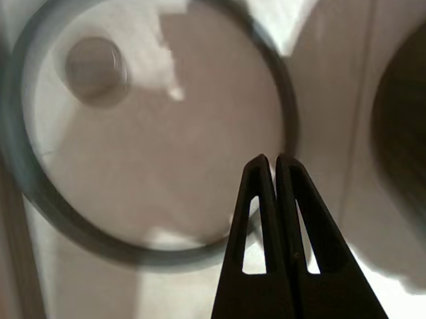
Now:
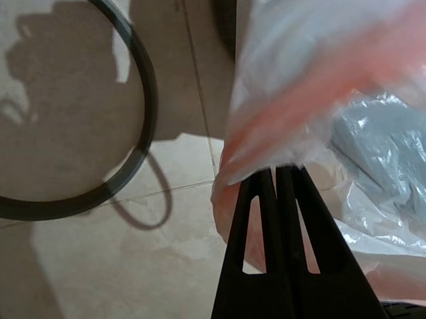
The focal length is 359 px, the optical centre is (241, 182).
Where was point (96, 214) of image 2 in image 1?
[182, 275]
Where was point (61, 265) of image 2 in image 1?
[129, 313]
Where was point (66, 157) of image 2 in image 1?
[171, 207]
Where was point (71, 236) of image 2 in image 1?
[148, 288]
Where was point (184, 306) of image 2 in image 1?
out of view
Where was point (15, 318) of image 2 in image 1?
out of view
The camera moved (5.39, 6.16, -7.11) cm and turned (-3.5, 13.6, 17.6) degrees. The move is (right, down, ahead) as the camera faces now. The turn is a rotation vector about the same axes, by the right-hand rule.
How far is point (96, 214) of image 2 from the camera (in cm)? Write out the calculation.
Match in image 1: (182, 275)
Lens distortion: small
Without the rotation = (182, 275) rotated by (3.5, -13.6, -17.6) degrees = (122, 284)
Shift in y = 284 - 214 = 70 px
Pixels from centre = 284 - 182 = 102 px
Depth = (focal length * move down - pixels from centre * move ahead) / shift = (359 * 6.16 - 102 * (-7.11)) / 70 = (2211.44 - (-725.22)) / 70 = 2936.66 / 70 = 42.0 cm
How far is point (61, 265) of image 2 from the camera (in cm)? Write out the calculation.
Match in image 1: (129, 313)
Lens distortion: small
Without the rotation = (129, 313) rotated by (3.5, -13.6, -17.6) degrees = (79, 343)
Shift in y = 343 - 265 = 78 px
Pixels from centre = 343 - 182 = 161 px
Depth = (focal length * move down - pixels from centre * move ahead) / shift = (359 * 6.16 - 161 * (-7.11)) / 78 = (2211.44 - (-1144.71)) / 78 = 3356.15 / 78 = 43.0 cm
